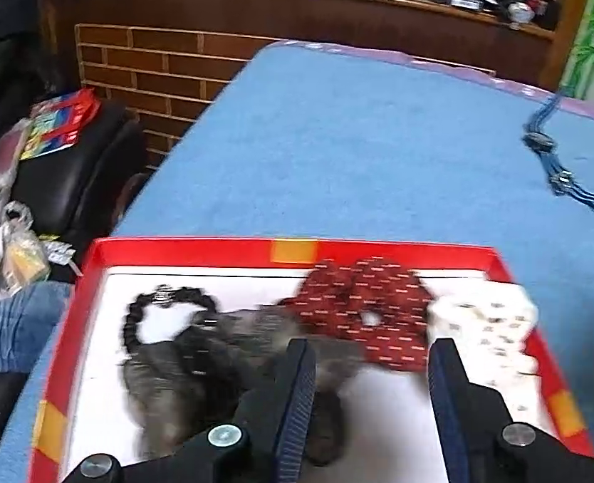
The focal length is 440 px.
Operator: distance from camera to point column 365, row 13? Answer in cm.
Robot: 72.3 centimetres
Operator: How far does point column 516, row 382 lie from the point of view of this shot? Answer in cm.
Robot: 18.4 centimetres
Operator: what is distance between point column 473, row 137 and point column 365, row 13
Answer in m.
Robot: 0.405 metres
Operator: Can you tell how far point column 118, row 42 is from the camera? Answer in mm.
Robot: 898 millimetres
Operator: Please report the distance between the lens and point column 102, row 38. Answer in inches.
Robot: 35.6 inches
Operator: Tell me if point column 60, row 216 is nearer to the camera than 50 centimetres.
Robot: no
